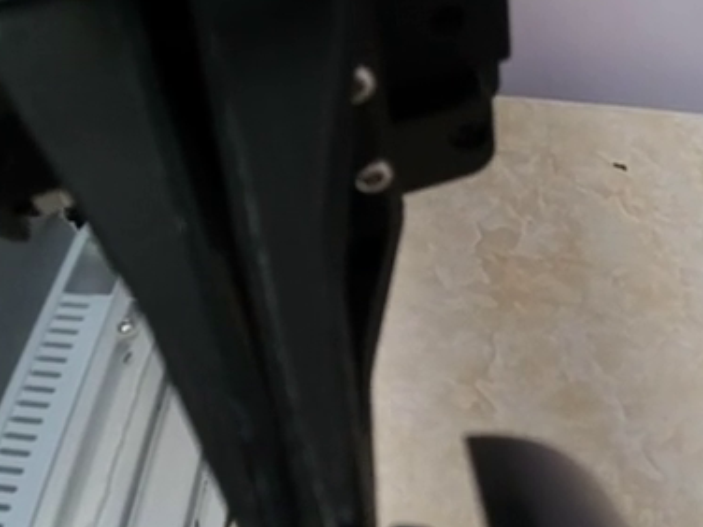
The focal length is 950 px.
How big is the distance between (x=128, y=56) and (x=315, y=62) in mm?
24

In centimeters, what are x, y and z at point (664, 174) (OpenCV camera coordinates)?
(22.6, -6.4, 66.5)

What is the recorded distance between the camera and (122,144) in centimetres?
11.5

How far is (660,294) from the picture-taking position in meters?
0.564

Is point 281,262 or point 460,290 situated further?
point 460,290

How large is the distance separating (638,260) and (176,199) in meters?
0.519

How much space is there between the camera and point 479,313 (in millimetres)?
548

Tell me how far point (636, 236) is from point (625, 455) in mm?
187

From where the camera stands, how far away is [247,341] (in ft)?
0.364

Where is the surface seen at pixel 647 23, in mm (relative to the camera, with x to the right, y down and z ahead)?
(242, -197, 746)

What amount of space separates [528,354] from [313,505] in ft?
1.415

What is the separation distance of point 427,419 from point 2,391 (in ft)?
0.733

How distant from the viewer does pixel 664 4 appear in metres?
0.735

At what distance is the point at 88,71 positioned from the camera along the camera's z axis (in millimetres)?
118

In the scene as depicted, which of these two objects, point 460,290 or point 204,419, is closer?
point 204,419

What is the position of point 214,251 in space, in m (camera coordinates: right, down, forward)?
(-0.016, -0.001, 0.112)

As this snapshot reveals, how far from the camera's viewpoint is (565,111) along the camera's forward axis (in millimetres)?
730

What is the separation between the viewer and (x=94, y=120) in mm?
116

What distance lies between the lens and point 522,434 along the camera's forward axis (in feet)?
1.566

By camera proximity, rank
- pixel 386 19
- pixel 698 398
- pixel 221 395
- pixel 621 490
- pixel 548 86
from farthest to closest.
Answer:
1. pixel 548 86
2. pixel 698 398
3. pixel 621 490
4. pixel 386 19
5. pixel 221 395

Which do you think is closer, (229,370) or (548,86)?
(229,370)

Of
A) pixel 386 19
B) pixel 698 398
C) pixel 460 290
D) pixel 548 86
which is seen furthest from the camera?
pixel 548 86
